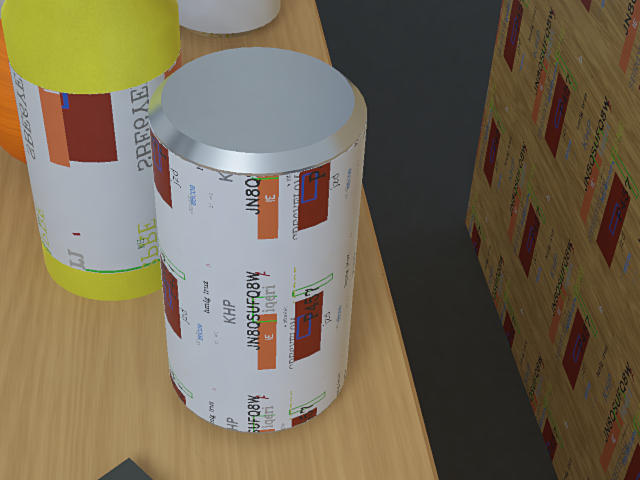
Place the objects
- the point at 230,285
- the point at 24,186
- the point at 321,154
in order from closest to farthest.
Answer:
the point at 321,154, the point at 230,285, the point at 24,186

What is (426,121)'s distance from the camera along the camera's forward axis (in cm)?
179.6

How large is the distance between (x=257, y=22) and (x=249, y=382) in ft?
0.926

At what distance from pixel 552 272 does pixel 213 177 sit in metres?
0.971

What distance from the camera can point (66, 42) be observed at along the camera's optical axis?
0.342 metres

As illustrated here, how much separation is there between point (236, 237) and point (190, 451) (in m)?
0.096

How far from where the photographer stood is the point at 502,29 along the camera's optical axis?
53.29 inches

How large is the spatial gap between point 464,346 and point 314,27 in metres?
0.867

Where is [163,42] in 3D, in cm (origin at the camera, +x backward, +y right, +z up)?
(-35.8, -5.4, 6.8)

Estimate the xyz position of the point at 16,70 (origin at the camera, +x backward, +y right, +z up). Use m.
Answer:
(-0.361, -0.105, 0.059)

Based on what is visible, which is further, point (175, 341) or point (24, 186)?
point (24, 186)

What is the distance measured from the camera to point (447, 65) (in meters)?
1.940

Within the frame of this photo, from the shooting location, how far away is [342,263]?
331 mm

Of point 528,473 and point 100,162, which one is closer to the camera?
point 100,162

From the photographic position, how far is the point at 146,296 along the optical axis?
1.376ft

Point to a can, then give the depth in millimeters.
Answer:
(257, 232), 303 millimeters

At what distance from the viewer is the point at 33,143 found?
37.7 cm

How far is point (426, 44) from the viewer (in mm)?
1996
